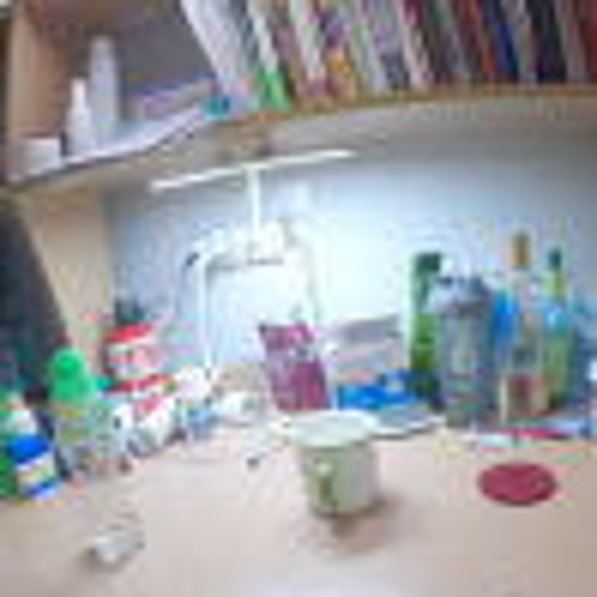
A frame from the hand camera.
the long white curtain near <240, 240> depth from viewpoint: No long white curtain in view
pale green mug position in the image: <334, 461>
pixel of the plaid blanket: Plaid blanket not visible
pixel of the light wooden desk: <376, 581>
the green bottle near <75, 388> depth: 48.6cm
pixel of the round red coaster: <515, 485>
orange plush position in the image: No orange plush visible
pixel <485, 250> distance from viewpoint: 95.2cm
